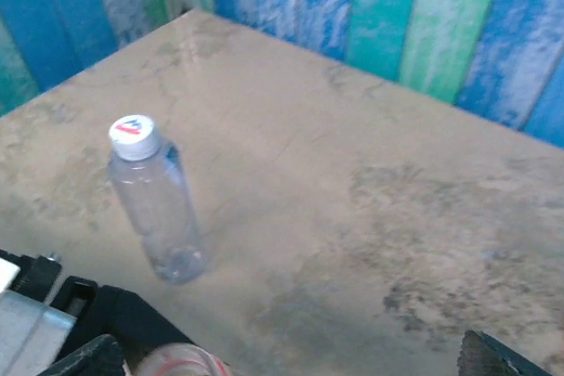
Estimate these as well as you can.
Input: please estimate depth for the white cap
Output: 29.5 centimeters
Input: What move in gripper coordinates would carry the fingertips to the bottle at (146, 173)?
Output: left: 10.6 centimeters, down: 4.7 centimeters, forward: 21.9 centimeters
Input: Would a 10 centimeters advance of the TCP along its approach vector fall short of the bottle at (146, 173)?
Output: yep
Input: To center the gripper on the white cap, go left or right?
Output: left
